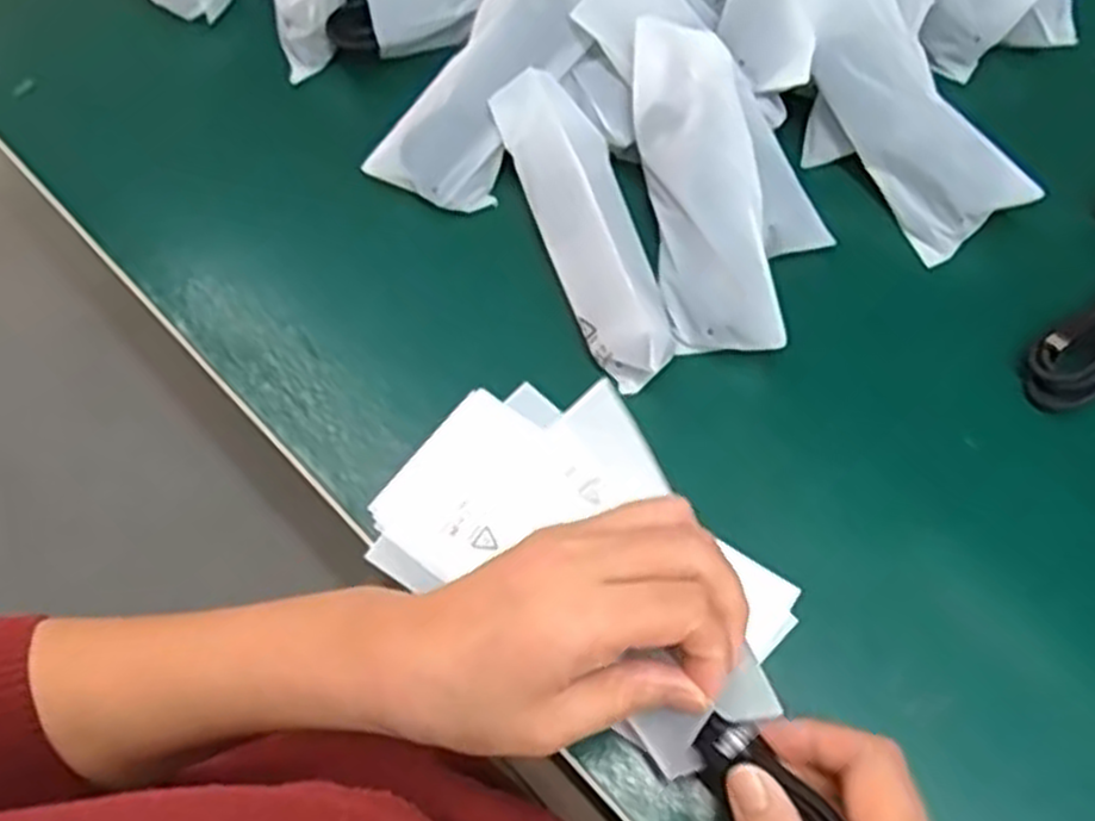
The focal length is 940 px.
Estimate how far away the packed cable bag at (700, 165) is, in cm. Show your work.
Edges: (672, 22), (727, 349)
Actual span ≈ 14.8 cm
Span in pixels = √((727 - 672)² + (349 - 22)²) = 332 px
Depth = focal length · actual span / span in pixels = 940 · 14.8 / 332 = 41.9 cm
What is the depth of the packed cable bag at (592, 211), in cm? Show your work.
Edges: (524, 70), (650, 380)
Actual span ≈ 15.2 cm
Span in pixels = √((650 - 524)² + (380 - 70)²) = 335 px
Depth = focal length · actual span / span in pixels = 940 · 15.2 / 335 = 42.7 cm
